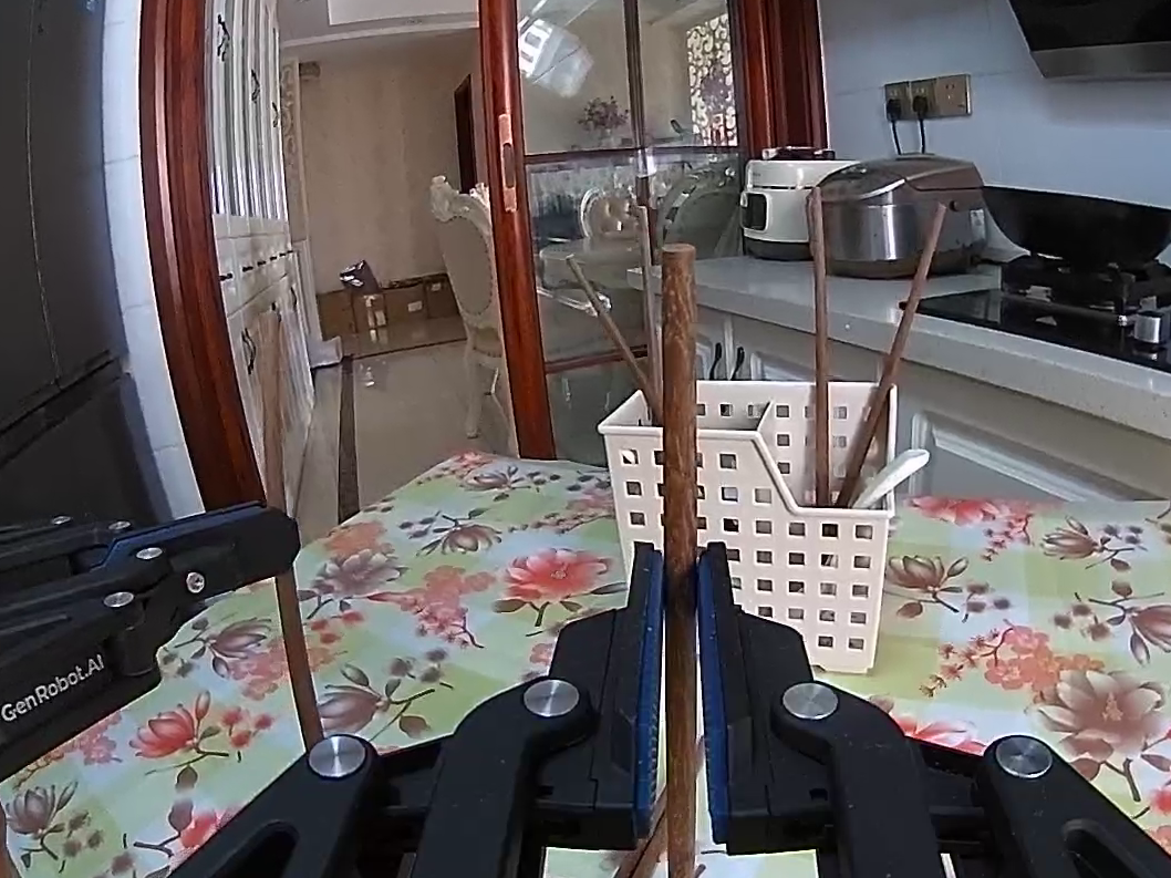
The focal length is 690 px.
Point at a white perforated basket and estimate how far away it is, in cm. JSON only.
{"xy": [806, 568], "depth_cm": 34.4}
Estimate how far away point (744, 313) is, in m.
1.11
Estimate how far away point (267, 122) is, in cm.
261.6
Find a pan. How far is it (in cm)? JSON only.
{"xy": [1052, 224], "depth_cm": 76.7}
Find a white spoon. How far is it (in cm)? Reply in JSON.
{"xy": [910, 458], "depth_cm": 33.4}
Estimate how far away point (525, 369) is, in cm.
157.6
